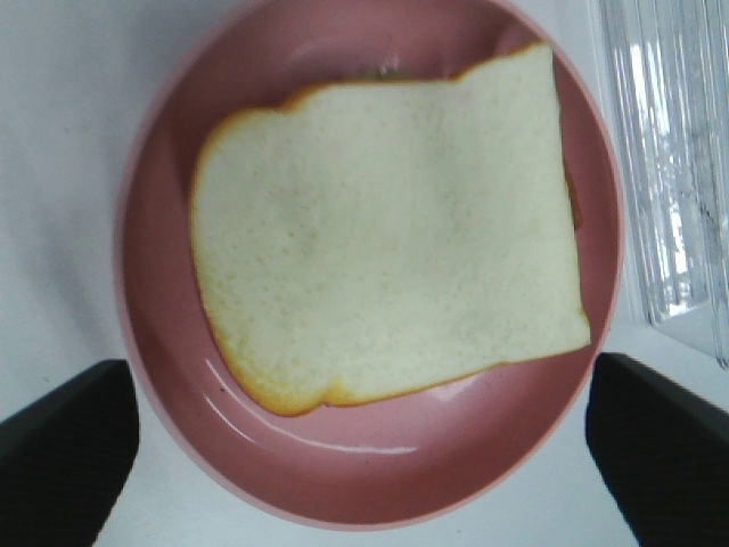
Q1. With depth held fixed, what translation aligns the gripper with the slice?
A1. right: 0.4 inches / up: 0.0 inches

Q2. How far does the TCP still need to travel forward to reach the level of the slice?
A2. around 3.4 inches

